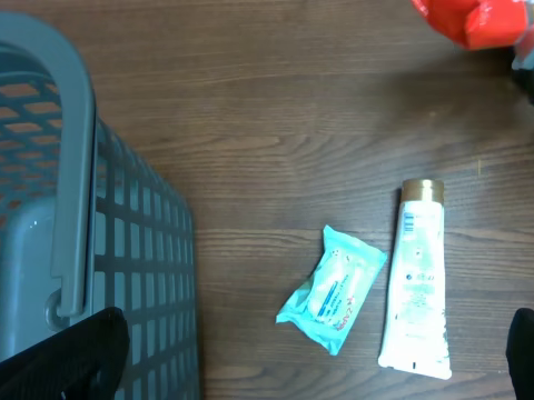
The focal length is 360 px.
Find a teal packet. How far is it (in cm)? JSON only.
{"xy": [322, 307], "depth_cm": 39.9}
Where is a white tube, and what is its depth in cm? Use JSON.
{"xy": [415, 346], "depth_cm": 38.4}
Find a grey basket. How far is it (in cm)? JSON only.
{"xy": [73, 246], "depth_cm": 16.9}
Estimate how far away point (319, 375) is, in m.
0.414
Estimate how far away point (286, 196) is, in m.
0.459
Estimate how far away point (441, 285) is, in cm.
38.9
